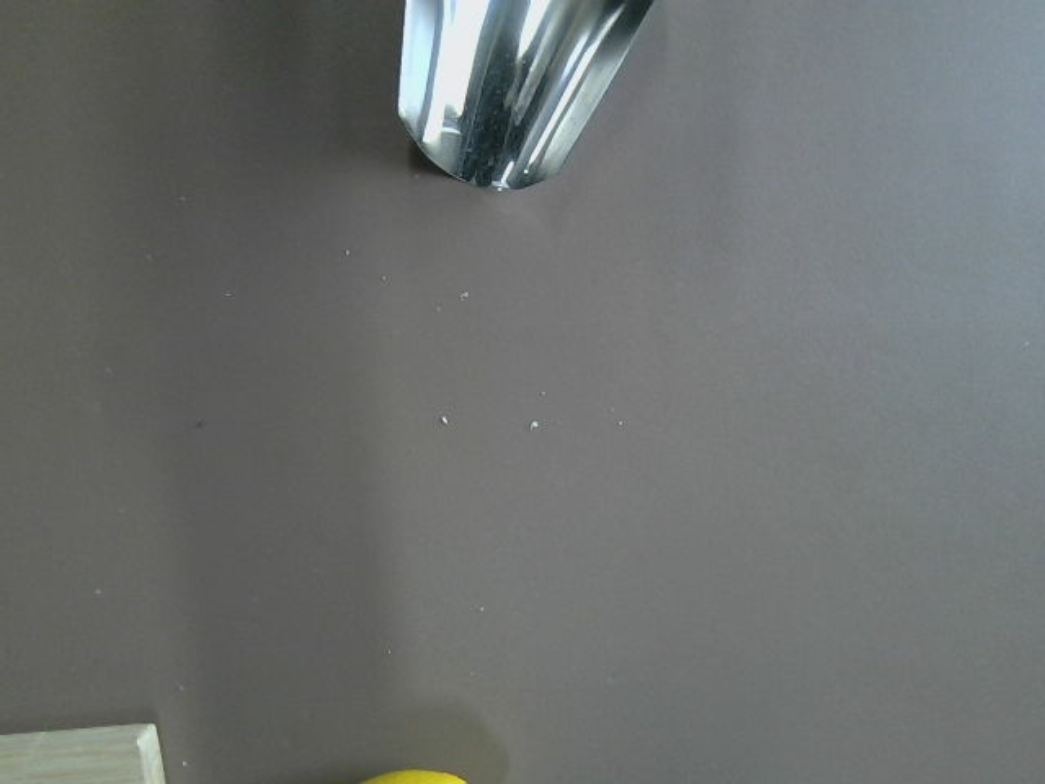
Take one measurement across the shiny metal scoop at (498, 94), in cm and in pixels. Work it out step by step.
True span: about 8.3 cm
Edges: (399, 94), (601, 94)
Span in the image = 601 - 399 = 202 px
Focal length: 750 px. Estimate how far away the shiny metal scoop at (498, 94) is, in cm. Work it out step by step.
Distance from the camera = focal length * true span / span in the image = 750 * 8.3 / 202 = 30.8 cm
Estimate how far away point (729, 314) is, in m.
0.334
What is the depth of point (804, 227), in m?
0.331
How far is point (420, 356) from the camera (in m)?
0.332
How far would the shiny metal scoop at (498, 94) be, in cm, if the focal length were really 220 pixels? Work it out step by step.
Distance from the camera = focal length * true span / span in the image = 220 * 8.3 / 202 = 9.0 cm
